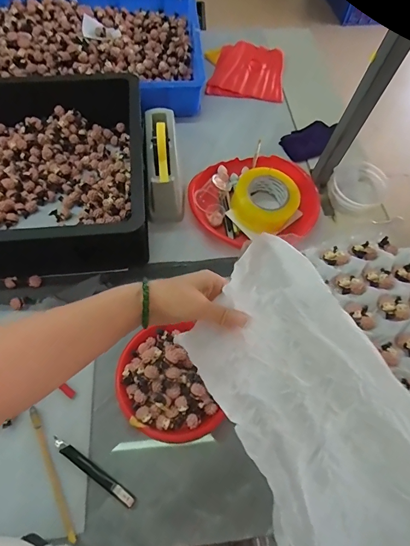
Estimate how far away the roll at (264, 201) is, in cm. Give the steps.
Edges: (230, 201), (300, 201)
Real span ≈ 13.6 cm
Apparent span = 300 - 230 = 70 px
Focal length ≈ 350 px
Distance from the camera = focal length × real span / apparent span = 350 × 13.6 / 70 = 68.0 cm
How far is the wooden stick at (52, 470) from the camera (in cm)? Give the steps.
Edges: (31, 407), (74, 544)
Real span ≈ 19.6 cm
Apparent span = √((74 - 31)² + (544 - 407)²) = 144 px
Distance from the camera = focal length × real span / apparent span = 350 × 19.6 / 144 = 47.6 cm
